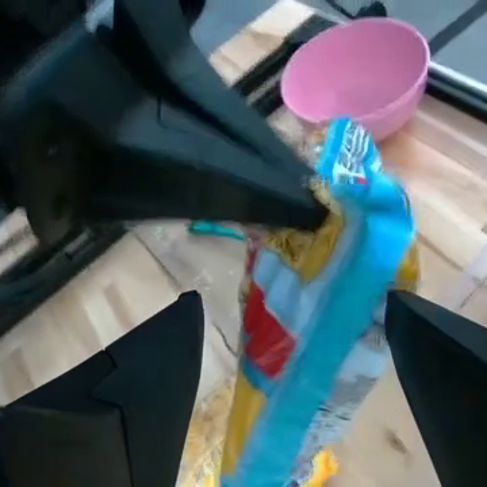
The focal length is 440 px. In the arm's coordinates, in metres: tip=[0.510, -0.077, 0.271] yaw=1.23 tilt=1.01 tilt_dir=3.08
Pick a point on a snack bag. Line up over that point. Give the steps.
Snack bag: at (326, 283)
Spot straight below the gripper: (310, 324)
Offset right in the picture ≈ 0.007 m
Offset up in the picture ≈ 0.008 m
Picture right, in the arm's axes = (cos(yaw), sin(yaw)) = (cos(1.23), sin(1.23)) = (0.334, 0.942)
Picture up, in the arm's axes = (-sin(yaw), cos(yaw)) = (-0.942, 0.334)
Move = offset right · picture right + offset up · picture up = 0.007 · (0.334, 0.942) + 0.008 · (-0.942, 0.334) = (-0.005, 0.009) m
New position = tip + move = (0.510, -0.077) + (-0.005, 0.009) = (0.505, -0.068) m
Length of the move = √((-0.005)² + 0.009²) = 0.010 m
Already lined up (within 0.02 m)? 0.010 < 0.02, so yes
